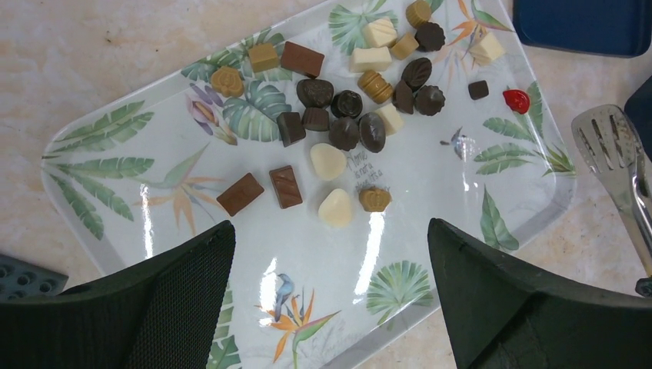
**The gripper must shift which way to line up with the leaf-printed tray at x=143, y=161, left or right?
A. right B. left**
B.

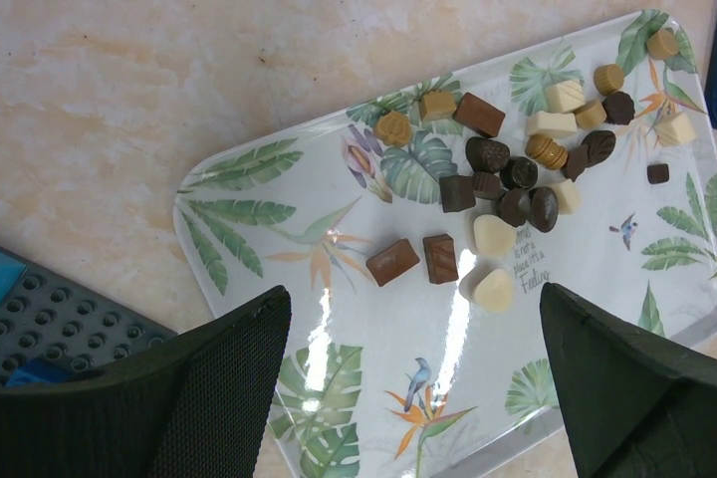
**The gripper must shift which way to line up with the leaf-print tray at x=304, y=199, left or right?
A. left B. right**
A.

